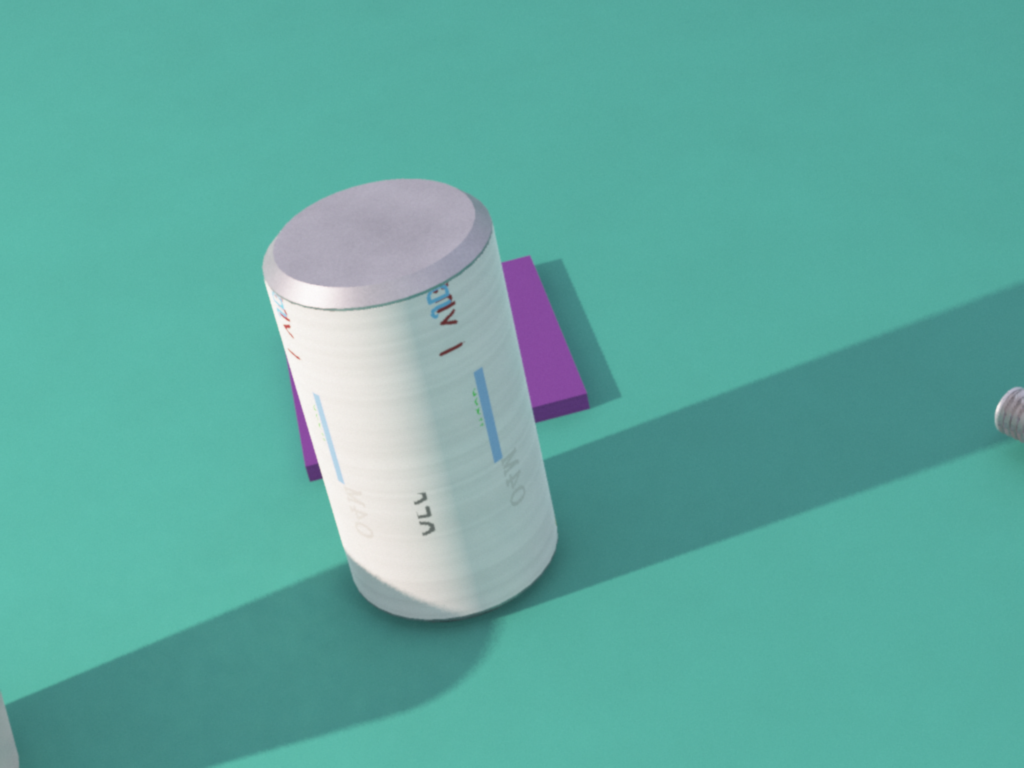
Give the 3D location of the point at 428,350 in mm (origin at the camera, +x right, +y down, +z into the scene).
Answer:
(-23, -9, 519)

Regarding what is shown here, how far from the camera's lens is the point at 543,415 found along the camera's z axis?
653 mm

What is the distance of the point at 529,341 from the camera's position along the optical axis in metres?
0.684

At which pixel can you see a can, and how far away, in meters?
(415, 396), 0.526 meters

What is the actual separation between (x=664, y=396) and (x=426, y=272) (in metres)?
0.165

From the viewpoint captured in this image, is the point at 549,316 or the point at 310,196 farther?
the point at 310,196

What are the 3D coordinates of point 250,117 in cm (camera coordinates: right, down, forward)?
(-12.3, -12.6, 89.5)

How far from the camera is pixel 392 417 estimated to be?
529mm

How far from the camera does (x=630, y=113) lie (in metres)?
0.830

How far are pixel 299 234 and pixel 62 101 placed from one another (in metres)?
0.453

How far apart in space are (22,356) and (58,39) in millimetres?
320

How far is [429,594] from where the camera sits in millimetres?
567

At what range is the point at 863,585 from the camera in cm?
55.9

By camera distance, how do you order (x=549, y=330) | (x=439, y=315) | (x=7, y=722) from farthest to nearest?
(x=549, y=330) > (x=7, y=722) > (x=439, y=315)

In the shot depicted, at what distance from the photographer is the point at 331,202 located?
551 millimetres

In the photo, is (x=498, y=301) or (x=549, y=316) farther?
(x=549, y=316)

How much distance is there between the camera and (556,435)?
2.120 ft

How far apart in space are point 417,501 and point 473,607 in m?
0.044
